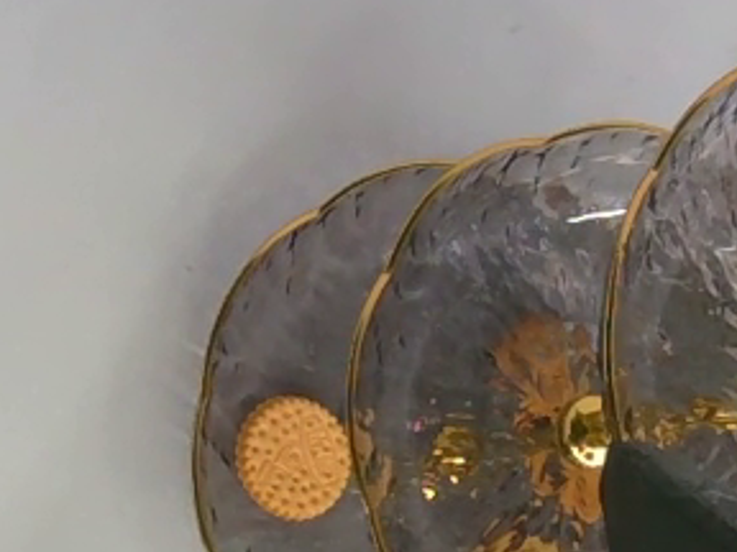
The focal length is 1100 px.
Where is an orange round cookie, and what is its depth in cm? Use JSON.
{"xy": [295, 453], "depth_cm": 43.8}
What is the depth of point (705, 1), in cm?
56.4
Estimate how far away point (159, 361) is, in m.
0.442
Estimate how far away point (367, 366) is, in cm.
31.4
